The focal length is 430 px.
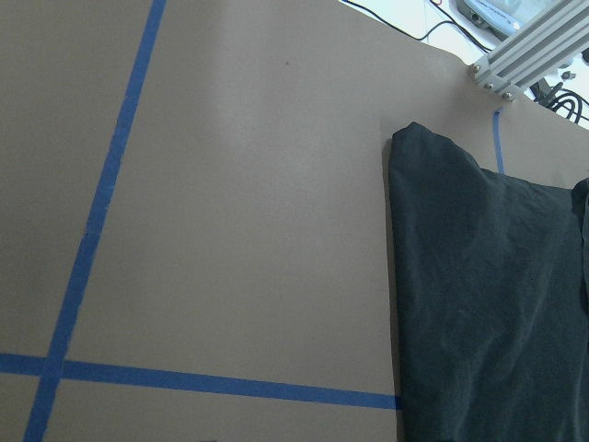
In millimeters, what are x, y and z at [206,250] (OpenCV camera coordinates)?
(-63, 19, 305)

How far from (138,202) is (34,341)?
105 millimetres

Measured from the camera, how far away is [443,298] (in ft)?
1.272

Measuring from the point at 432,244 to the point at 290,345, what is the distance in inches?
6.97

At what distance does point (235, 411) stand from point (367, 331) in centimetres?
12.2

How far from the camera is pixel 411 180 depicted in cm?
42.1

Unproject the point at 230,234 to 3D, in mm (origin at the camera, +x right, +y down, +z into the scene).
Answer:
(-48, 8, 318)

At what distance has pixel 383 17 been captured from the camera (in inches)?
27.08

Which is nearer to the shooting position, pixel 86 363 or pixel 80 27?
pixel 86 363

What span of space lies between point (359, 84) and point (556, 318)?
32.1cm

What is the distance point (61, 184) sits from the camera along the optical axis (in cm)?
27.7

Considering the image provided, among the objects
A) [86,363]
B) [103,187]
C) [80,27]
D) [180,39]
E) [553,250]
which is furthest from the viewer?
[553,250]

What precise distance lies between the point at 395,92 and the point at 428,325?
0.812 feet

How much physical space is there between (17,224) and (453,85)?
47.1cm

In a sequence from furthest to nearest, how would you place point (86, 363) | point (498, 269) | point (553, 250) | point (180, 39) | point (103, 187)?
point (553, 250)
point (498, 269)
point (180, 39)
point (103, 187)
point (86, 363)

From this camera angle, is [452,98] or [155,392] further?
[452,98]

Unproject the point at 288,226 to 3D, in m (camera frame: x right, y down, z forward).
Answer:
(-0.005, 0.002, 0.343)

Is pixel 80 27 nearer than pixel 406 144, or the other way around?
pixel 80 27

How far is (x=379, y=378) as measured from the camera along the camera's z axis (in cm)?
33.2

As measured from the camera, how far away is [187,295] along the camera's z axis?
11.36 inches

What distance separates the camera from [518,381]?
39.2 cm

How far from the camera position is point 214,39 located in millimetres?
376

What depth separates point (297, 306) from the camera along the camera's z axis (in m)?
0.322
